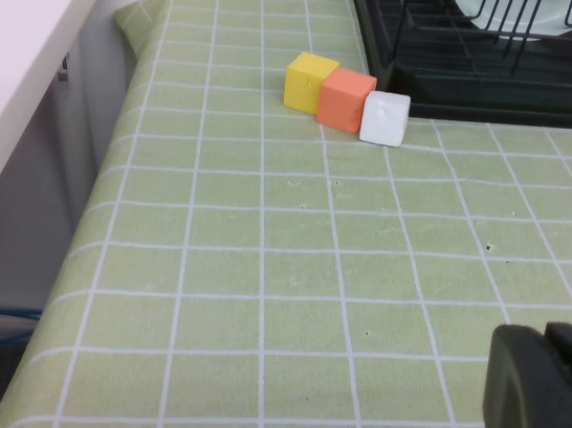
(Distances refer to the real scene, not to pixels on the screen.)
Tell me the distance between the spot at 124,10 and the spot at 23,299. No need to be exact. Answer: around 53 centimeters
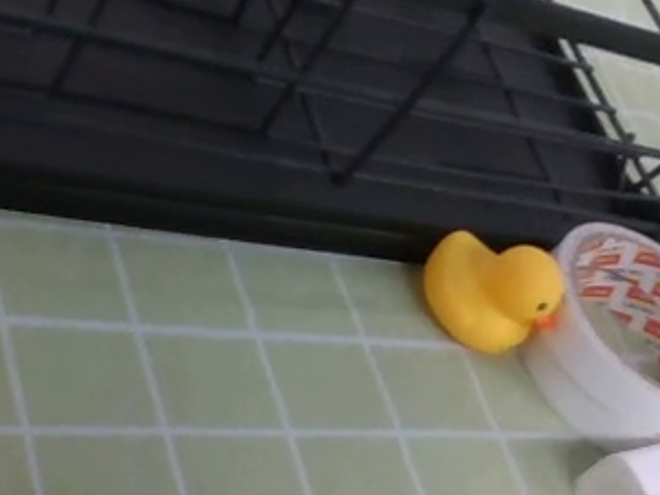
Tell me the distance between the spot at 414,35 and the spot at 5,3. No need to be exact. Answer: around 22 centimeters
